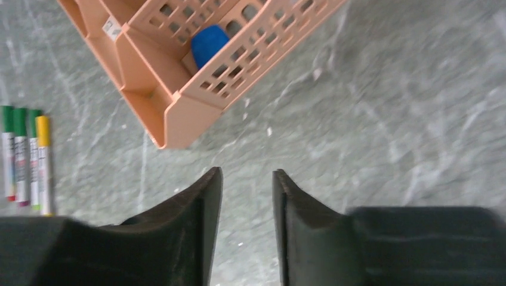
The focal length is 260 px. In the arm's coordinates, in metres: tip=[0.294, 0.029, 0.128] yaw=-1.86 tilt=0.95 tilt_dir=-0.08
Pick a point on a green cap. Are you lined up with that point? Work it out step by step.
Green cap: pixel (8, 108)
Spot straight below the gripper: (286, 165)
Offset right in the picture ≈ -0.407 m
Offset up in the picture ≈ 0.079 m
Picture right, in the arm's axes = (cos(yaw), sin(yaw)) = (cos(-1.86), sin(-1.86)) = (-0.285, -0.958)
Picture up, in the arm's axes = (-sin(yaw), cos(yaw)) = (0.958, -0.285)
Move = offset right × picture right + offset up × picture up = -0.407 × (-0.285, -0.958) + 0.079 × (0.958, -0.285) = (0.192, 0.367) m
Goal = tip + move = (0.294, 0.029) + (0.192, 0.367) = (0.486, 0.396) m
Distance to move = √(0.192² + 0.367²) = 0.414 m
Lined up (within 0.02 m)? 0.414 ≥ 0.02, so no
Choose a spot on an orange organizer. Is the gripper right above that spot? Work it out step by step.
Orange organizer: pixel (138, 32)
Spot straight below the gripper: (286, 165)
Offset right in the picture ≈ -0.116 m
Offset up in the picture ≈ 0.119 m
Picture right, in the arm's axes = (cos(yaw), sin(yaw)) = (cos(-1.86), sin(-1.86)) = (-0.285, -0.958)
Picture up, in the arm's axes = (-sin(yaw), cos(yaw)) = (0.958, -0.285)
Move = offset right × picture right + offset up × picture up = -0.116 × (-0.285, -0.958) + 0.119 × (0.958, -0.285) = (0.147, 0.077) m
Goal = tip + move = (0.294, 0.029) + (0.147, 0.077) = (0.441, 0.106) m
Distance to move = √(0.147² + 0.077²) = 0.166 m
Lined up (within 0.02 m)? 0.166 ≥ 0.02, so no
